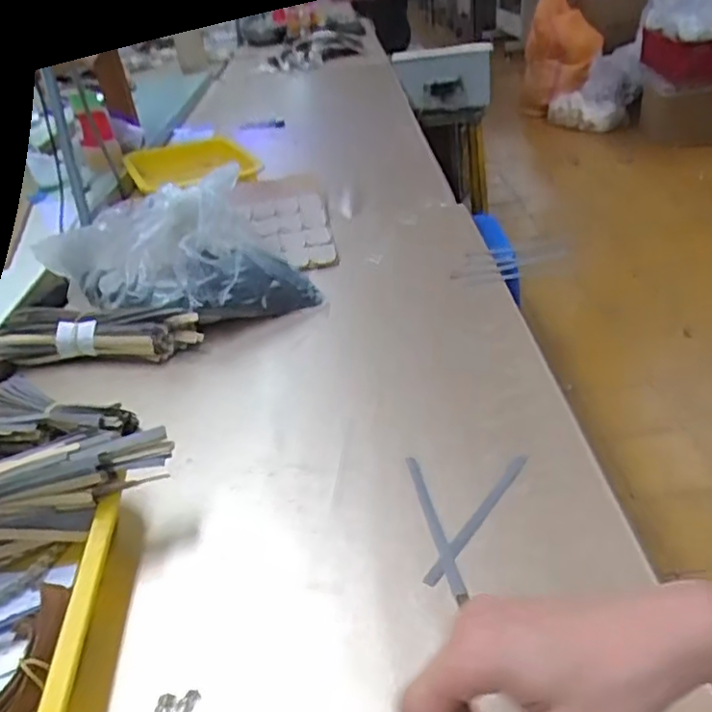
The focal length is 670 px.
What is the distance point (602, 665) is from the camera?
250 mm

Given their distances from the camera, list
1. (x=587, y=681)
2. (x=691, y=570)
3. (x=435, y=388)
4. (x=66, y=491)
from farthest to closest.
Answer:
1. (x=691, y=570)
2. (x=435, y=388)
3. (x=66, y=491)
4. (x=587, y=681)

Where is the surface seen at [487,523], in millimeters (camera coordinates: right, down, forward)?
(89, 113, 453)

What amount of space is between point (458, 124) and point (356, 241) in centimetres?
174.2

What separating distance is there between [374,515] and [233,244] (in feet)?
1.364

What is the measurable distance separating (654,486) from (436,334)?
0.935 m

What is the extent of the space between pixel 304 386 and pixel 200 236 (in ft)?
0.778

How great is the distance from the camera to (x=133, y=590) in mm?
457

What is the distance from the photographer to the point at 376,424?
0.555m

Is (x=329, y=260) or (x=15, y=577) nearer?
(x=15, y=577)

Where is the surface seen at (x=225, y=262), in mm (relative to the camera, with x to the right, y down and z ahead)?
(-144, -104, 744)

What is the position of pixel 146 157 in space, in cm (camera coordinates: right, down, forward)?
(-37.5, -35.6, 120.6)

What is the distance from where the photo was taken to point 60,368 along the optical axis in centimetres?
66.3

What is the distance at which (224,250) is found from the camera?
0.769 meters

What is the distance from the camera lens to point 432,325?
0.665m

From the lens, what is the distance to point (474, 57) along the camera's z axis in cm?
215.9

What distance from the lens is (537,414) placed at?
0.542 metres

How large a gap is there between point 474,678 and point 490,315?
1.506 feet

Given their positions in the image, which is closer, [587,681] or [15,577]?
[587,681]

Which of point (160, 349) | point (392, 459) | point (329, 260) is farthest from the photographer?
point (329, 260)

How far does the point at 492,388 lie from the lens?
0.584 metres

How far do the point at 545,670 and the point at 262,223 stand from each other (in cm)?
75.7

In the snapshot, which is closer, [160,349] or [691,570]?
[160,349]
